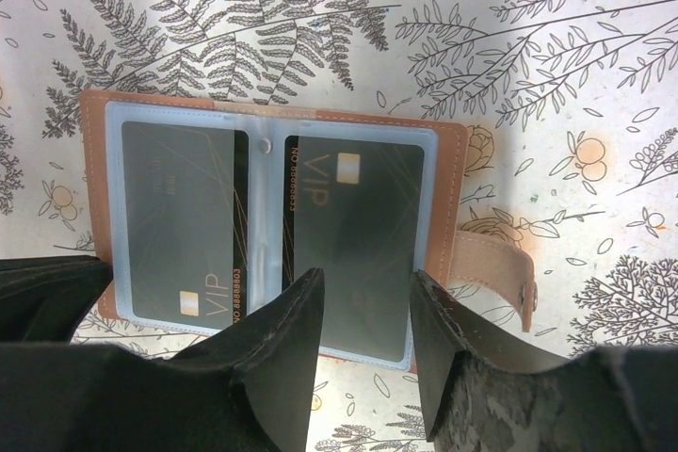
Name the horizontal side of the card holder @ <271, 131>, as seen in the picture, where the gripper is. Right
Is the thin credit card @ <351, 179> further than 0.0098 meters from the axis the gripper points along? Yes
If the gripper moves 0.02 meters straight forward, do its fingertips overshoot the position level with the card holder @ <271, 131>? No
